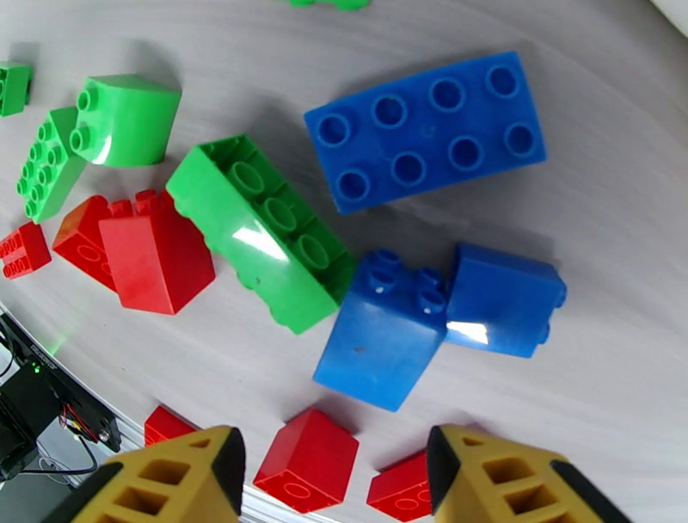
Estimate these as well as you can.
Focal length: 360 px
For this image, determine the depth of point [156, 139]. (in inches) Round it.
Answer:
About 5 in from the camera.
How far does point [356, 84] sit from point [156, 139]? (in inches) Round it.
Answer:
That's roughly 3 in.
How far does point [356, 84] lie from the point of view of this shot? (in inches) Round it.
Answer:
That's 4 in.
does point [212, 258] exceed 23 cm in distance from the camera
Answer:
No.
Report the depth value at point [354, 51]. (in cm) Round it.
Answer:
Point [354, 51] sits about 10 cm away.
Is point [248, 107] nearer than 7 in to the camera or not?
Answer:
Yes.
